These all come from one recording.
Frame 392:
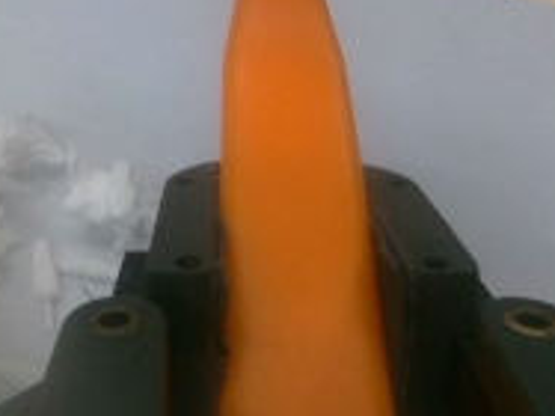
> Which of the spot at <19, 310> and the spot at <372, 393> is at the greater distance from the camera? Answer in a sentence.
Out of the spot at <19, 310> and the spot at <372, 393>, the one further from the camera is the spot at <19, 310>.
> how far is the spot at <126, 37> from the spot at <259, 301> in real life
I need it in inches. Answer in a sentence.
The distance separating the spot at <259, 301> and the spot at <126, 37> is roughly 7.1 in.
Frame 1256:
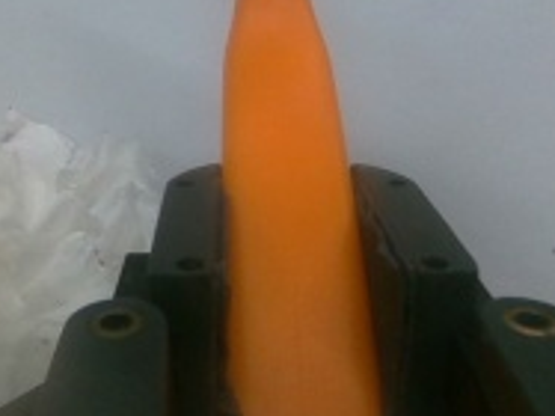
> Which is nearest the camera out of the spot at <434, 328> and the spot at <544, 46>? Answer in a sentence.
Between the spot at <434, 328> and the spot at <544, 46>, the one more in the foreground is the spot at <434, 328>.
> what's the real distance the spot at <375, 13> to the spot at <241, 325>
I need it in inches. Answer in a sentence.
Going straight from the spot at <375, 13> to the spot at <241, 325> covers 7.2 in.
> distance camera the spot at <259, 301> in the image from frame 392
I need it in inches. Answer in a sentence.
The depth of the spot at <259, 301> in the image from frame 392 is 3.2 in.
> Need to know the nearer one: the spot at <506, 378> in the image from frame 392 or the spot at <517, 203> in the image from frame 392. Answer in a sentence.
Depth-wise, of the spot at <506, 378> in the image from frame 392 and the spot at <517, 203> in the image from frame 392, the nearer is the spot at <506, 378> in the image from frame 392.
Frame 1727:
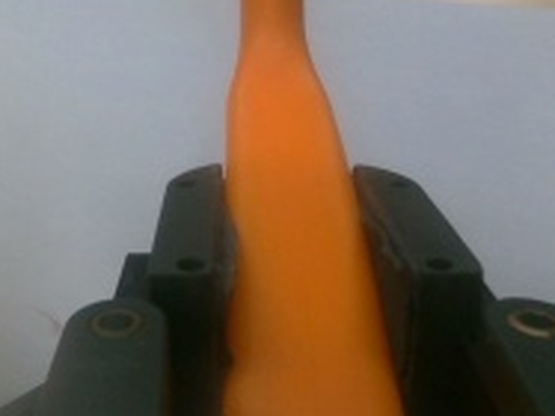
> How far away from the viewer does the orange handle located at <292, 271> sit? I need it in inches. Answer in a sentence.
In camera coordinates, the orange handle located at <292, 271> has a depth of 3.6 in.
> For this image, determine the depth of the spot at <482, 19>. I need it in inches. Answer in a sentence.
The spot at <482, 19> has a depth from the camera of 12.9 in.
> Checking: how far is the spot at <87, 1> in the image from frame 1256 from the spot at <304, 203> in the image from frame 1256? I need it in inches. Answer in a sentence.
The vector from the spot at <87, 1> in the image from frame 1256 to the spot at <304, 203> in the image from frame 1256 has a length of 7.0 in.
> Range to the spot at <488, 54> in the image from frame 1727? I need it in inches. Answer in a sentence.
The distance from the camera to the spot at <488, 54> in the image from frame 1727 is 11.9 in.
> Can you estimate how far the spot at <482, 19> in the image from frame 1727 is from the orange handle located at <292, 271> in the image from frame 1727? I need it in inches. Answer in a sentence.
A string stretched from the orange handle located at <292, 271> in the image from frame 1727 to the spot at <482, 19> in the image from frame 1727 would measure 10.9 in.
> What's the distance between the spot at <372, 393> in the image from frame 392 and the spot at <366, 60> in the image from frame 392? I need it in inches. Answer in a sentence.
Going straight from the spot at <372, 393> in the image from frame 392 to the spot at <366, 60> in the image from frame 392 covers 6.6 in.
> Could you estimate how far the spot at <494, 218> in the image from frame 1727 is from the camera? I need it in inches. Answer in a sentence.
Seen from the camera, the spot at <494, 218> in the image from frame 1727 lies at a depth of 8.9 in.
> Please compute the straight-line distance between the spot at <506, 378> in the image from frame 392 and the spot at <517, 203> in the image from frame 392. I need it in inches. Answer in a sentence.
From the spot at <506, 378> in the image from frame 392 to the spot at <517, 203> in the image from frame 392 it is 5.4 in.
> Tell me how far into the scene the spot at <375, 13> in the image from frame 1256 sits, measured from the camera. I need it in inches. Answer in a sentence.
The range from the camera to the spot at <375, 13> in the image from frame 1256 is 9.6 in.
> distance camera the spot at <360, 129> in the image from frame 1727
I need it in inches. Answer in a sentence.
The depth at the spot at <360, 129> in the image from frame 1727 is 10.3 in.
